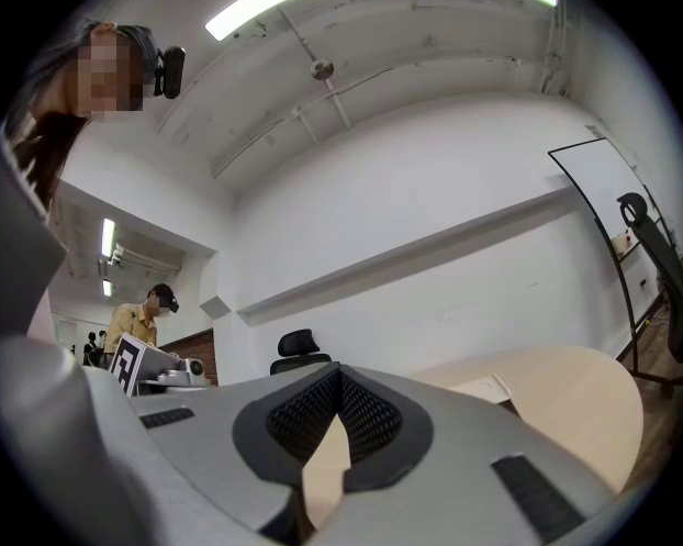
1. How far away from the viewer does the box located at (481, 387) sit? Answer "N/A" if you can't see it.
305 mm
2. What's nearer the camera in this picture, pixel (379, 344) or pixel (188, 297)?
pixel (379, 344)
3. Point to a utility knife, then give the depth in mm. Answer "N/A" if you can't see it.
N/A
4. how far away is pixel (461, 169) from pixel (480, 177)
138 mm
